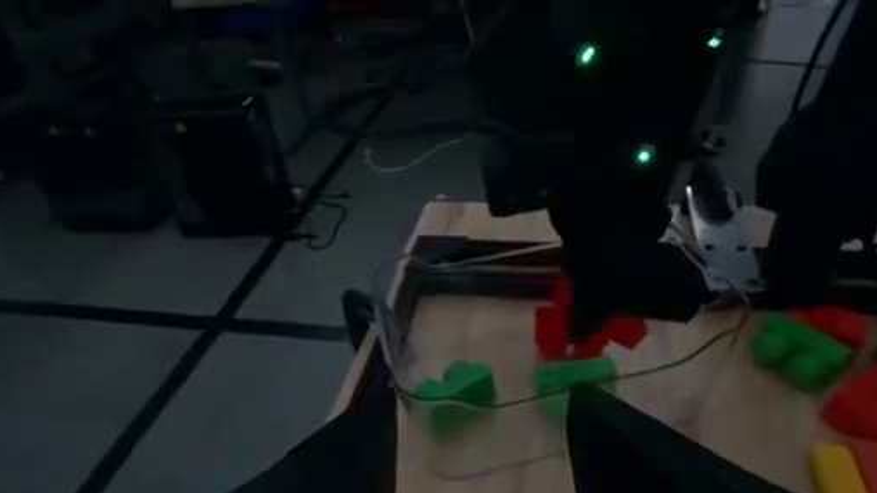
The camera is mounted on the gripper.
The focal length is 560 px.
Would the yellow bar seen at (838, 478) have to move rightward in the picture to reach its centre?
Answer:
no
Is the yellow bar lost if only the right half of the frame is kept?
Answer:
no
